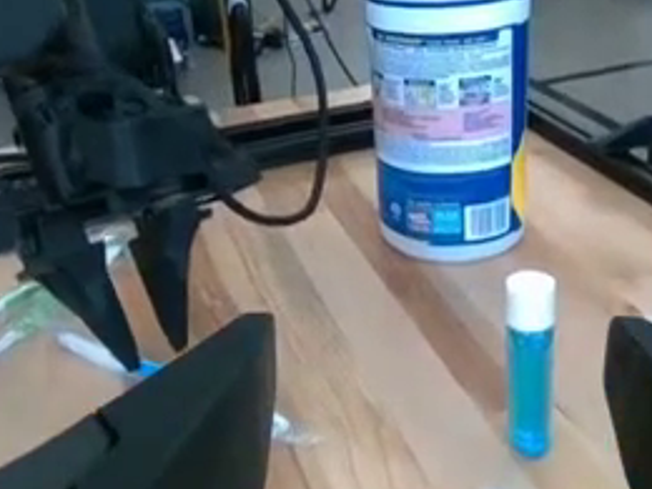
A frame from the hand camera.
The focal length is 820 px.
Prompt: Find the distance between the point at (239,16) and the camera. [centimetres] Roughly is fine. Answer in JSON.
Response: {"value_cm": 165}

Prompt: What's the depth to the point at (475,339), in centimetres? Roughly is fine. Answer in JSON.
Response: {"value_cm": 49}

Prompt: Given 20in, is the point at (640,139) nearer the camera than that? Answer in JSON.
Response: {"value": false}

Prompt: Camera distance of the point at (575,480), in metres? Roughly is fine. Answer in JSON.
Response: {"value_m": 0.39}

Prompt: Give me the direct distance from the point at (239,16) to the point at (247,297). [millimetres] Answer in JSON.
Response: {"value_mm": 1213}

